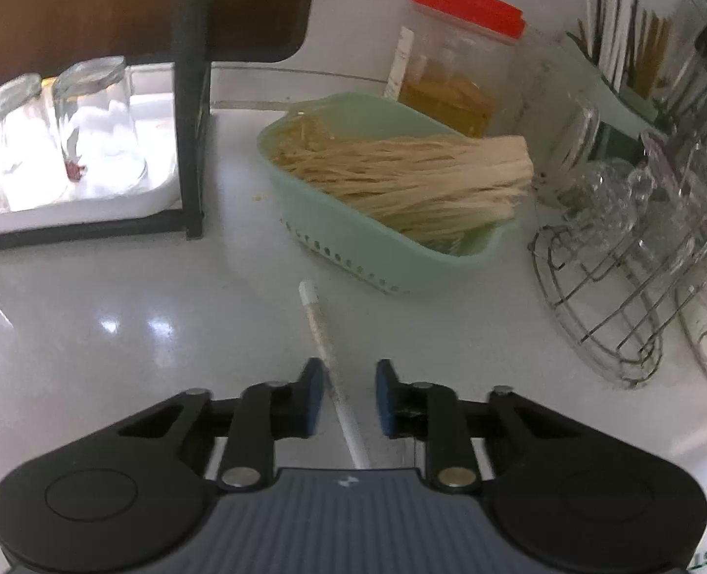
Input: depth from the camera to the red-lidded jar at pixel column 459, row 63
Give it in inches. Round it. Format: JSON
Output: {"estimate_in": 9}
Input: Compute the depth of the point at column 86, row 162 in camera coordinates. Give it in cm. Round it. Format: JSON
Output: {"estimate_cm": 19}
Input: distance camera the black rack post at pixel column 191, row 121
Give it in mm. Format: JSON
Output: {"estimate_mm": 152}
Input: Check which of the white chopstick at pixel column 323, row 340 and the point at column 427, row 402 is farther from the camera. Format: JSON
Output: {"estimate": "white chopstick at pixel column 323, row 340"}
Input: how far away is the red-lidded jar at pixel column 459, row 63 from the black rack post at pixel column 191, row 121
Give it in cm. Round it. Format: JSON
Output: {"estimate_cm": 20}
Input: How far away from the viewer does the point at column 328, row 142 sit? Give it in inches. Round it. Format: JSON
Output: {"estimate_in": 8}
